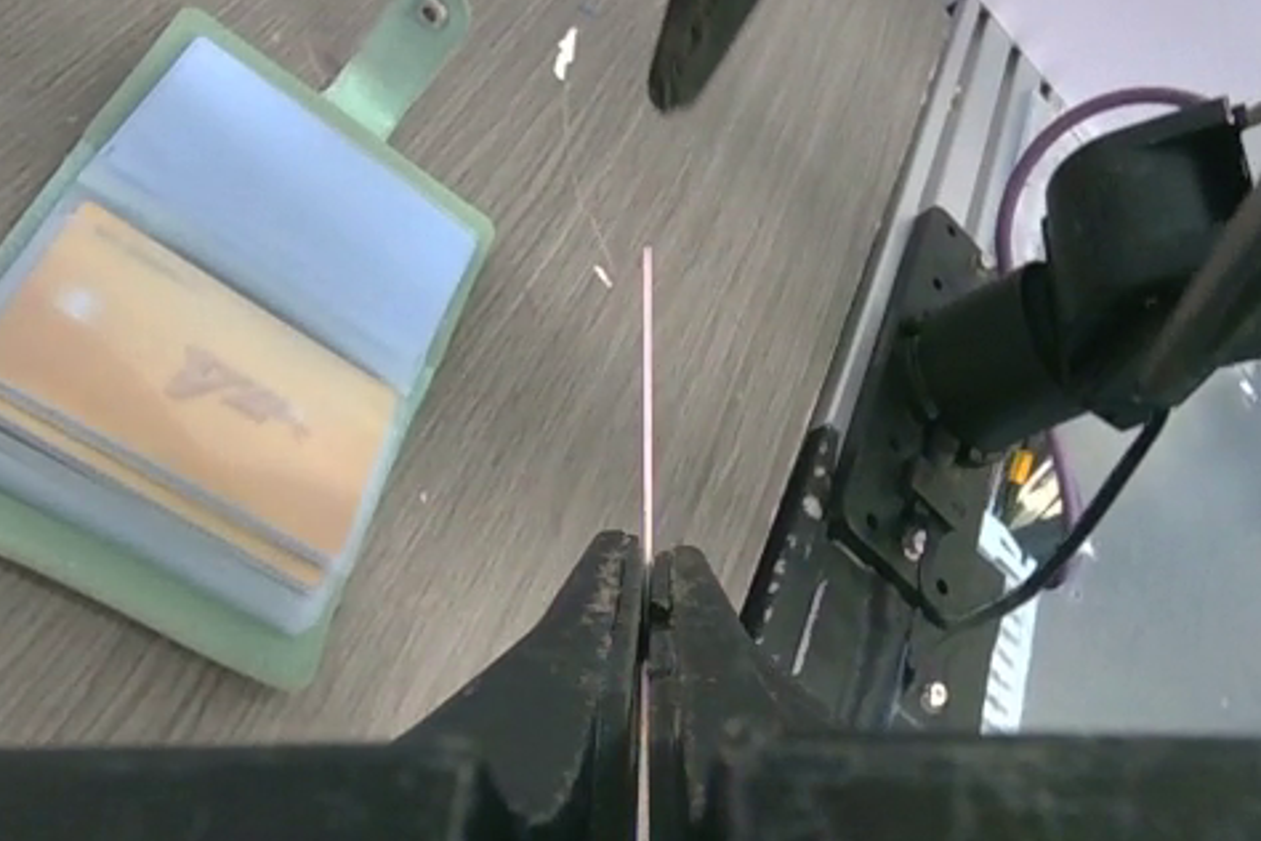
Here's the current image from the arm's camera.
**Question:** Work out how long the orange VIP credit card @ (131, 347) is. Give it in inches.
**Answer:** Approximately 3.4in.

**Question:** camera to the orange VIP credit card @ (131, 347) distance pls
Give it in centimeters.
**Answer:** About 24.9cm.

